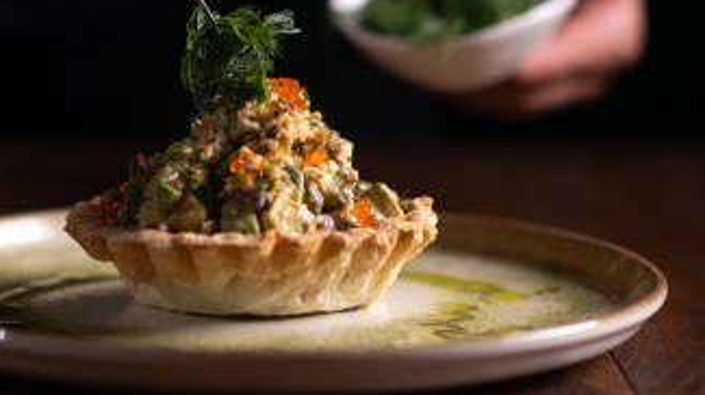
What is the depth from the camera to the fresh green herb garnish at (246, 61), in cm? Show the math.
Edge pixels: (186, 31), (297, 31)
Actual size across the view ≈ 3.4 cm
Size in pixels = 297 - 186 = 111 px
Focal length ≈ 3130 px
Depth = focal length × actual size / size in pixels = 3130 × 3.4 / 111 = 95.9 cm
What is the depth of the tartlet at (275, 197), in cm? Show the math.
Edge pixels: (193, 122), (379, 298)
Actual size across the view ≈ 7.6 cm
Size in pixels = √((379 - 193)² + (298 - 122)²) = 256 px
Depth = focal length × actual size / size in pixels = 3130 × 7.6 / 256 = 92.9 cm
